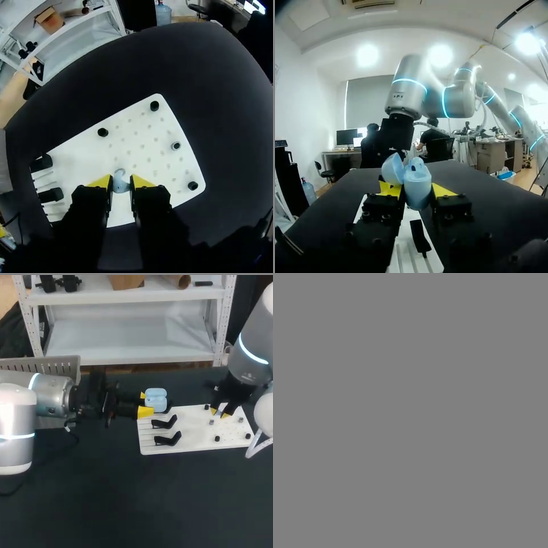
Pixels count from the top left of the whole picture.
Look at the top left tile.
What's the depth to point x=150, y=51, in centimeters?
19.2 centimeters or so.
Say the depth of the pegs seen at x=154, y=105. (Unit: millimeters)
Around 158 millimeters.
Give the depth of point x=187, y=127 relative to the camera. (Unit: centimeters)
Roughly 16.3 centimeters.
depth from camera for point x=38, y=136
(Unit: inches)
Approximately 7.6 inches.
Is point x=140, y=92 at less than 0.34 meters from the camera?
Yes.
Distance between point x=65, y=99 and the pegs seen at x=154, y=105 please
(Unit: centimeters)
It comes to 17.0 centimeters.
